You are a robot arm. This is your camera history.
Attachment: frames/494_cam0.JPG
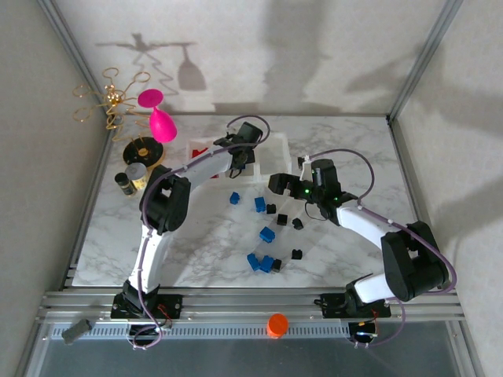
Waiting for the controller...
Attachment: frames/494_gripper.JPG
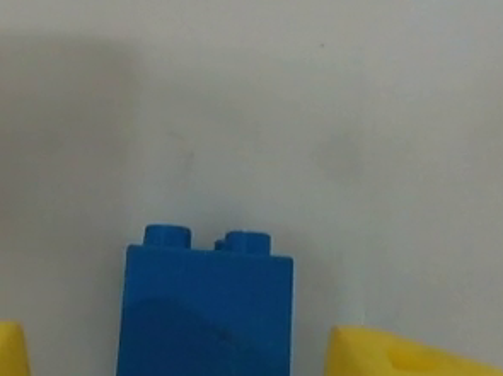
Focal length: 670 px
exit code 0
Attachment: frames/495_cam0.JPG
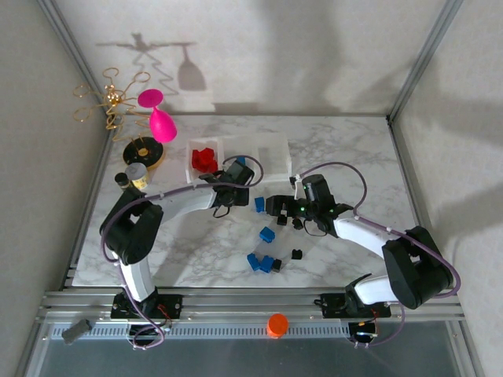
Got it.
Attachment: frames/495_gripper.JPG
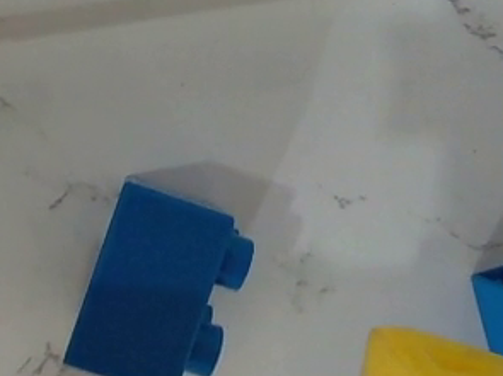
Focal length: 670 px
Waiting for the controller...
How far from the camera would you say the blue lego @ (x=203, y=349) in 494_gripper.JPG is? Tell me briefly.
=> Around 12.2 centimeters.
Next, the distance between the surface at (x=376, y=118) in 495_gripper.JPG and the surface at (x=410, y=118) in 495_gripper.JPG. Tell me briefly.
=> Somewhere around 0.7 centimeters.
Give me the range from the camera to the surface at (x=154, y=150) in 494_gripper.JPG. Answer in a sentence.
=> The surface at (x=154, y=150) in 494_gripper.JPG sits about 15.9 centimeters away.
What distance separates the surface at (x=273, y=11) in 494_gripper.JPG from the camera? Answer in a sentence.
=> The depth is 14.5 centimeters.
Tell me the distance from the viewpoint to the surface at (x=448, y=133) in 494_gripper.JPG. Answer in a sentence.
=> It's 17.0 centimeters away.
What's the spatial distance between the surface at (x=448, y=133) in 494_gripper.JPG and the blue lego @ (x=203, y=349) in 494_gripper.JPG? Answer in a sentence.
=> I get 8.6 centimeters.
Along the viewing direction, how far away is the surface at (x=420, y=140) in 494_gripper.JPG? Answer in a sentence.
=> I'd say 16.9 centimeters.
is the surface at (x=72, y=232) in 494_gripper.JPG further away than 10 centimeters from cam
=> Yes.
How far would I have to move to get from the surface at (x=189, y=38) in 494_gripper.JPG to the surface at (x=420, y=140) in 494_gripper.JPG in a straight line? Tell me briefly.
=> Roughly 6.2 centimeters in a straight line.
